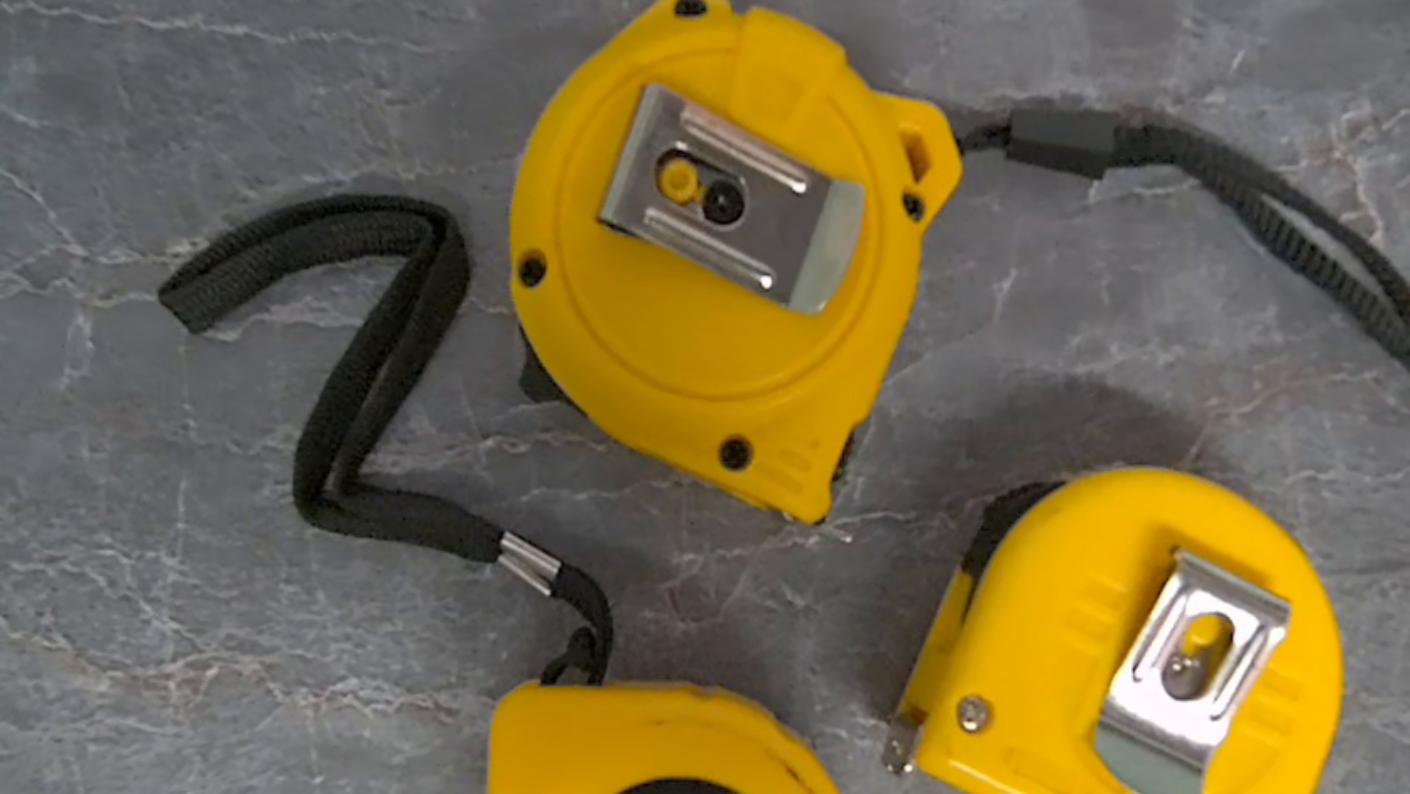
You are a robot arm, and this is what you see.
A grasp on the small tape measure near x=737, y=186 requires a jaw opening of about 57 millimetres.
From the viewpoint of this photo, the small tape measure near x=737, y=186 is 155 millimetres away.
